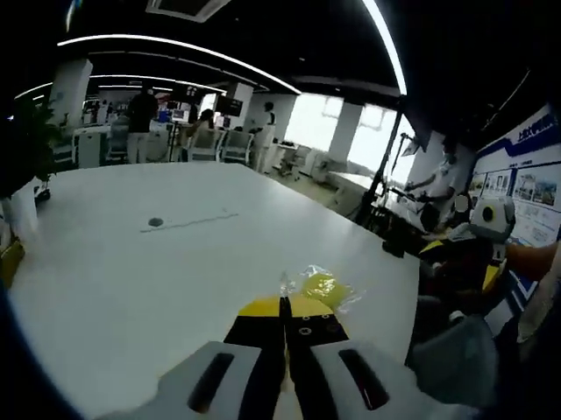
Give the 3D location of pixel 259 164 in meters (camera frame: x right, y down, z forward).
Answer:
(-0.506, -0.940, 3.747)

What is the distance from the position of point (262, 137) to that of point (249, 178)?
2780 mm

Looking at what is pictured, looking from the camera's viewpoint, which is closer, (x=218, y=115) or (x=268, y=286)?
(x=268, y=286)

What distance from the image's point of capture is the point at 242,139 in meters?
3.101

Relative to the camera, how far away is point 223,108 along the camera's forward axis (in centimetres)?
311.6

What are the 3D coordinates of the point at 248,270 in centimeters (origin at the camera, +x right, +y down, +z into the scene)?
(-7.2, 12.2, 35.5)

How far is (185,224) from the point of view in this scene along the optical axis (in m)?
0.425

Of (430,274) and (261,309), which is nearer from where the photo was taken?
(261,309)

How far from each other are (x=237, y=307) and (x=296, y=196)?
2.224ft

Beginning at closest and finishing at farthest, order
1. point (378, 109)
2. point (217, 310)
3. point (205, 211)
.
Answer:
point (217, 310) < point (205, 211) < point (378, 109)

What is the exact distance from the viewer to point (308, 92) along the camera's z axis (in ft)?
16.407

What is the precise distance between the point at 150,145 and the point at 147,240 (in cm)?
274.9

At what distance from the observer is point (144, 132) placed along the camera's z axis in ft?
6.111

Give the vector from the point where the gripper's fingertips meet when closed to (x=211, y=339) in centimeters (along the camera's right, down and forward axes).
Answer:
(-9.9, 12.9, 7.3)

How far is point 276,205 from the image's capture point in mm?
718

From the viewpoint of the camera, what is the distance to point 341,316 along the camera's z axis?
0.974 ft

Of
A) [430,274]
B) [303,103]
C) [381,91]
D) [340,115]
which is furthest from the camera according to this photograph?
[303,103]

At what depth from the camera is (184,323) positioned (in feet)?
0.668

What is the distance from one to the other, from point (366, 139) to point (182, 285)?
16.693 feet

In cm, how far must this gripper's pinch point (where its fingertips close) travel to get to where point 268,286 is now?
22.7

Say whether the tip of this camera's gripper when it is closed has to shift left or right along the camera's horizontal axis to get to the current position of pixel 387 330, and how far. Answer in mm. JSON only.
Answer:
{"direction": "right", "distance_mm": 208}

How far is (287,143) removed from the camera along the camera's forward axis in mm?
4911

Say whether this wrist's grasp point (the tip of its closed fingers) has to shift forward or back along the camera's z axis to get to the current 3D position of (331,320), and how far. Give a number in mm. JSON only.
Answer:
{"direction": "back", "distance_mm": 53}

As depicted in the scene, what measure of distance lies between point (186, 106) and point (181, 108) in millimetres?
91

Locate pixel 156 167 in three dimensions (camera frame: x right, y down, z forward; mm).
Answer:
(-623, -208, 731)

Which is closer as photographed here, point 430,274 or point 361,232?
point 361,232

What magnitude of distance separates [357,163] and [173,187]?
4721 millimetres
